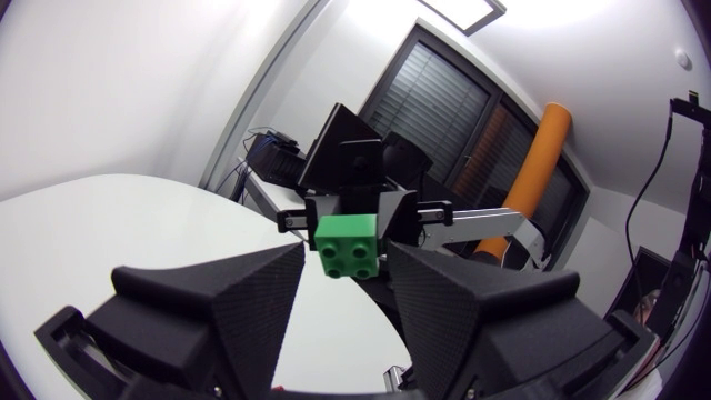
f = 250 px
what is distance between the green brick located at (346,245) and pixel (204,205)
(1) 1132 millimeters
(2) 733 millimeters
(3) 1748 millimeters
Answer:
2
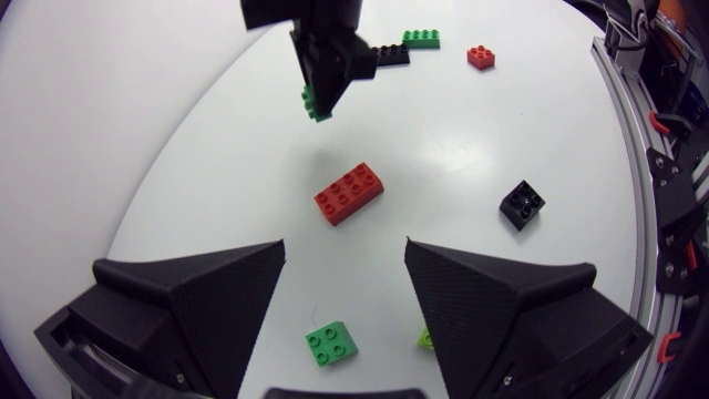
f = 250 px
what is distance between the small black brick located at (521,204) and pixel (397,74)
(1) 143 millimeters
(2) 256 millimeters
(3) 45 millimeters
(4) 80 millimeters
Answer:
2
